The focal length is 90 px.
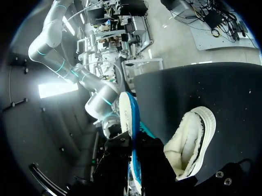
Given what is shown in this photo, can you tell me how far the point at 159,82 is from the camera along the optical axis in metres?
0.32

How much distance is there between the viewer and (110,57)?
3.88 meters

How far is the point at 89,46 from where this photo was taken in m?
1.30

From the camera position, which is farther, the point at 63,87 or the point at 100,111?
the point at 63,87

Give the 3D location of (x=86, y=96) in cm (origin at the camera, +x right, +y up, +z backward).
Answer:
(-265.1, 24.4, -440.8)

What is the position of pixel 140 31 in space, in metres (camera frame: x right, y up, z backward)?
(0.137, 1.374, -1.304)

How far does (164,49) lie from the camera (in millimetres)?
1169

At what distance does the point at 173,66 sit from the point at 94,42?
1.47m

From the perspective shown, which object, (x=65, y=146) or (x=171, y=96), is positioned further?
(x=65, y=146)

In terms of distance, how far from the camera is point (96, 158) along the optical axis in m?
2.88

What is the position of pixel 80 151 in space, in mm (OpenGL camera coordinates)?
(-2273, -2227, -2709)

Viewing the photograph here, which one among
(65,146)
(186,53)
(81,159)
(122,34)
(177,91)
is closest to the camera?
(177,91)

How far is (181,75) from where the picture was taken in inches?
7.83

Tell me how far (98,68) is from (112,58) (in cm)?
205.1

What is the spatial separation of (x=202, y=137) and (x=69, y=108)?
3.80 meters

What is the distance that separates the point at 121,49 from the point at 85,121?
399.7 centimetres

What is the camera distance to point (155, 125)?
0.46 metres

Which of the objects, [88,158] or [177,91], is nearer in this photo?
[177,91]

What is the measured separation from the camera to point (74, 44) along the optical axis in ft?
10.12

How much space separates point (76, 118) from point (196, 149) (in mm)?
4199

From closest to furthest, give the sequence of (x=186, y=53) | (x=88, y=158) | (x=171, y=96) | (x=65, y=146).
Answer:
1. (x=171, y=96)
2. (x=186, y=53)
3. (x=65, y=146)
4. (x=88, y=158)

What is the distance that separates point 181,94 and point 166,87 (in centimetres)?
8.0

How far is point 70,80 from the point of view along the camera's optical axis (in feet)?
1.42
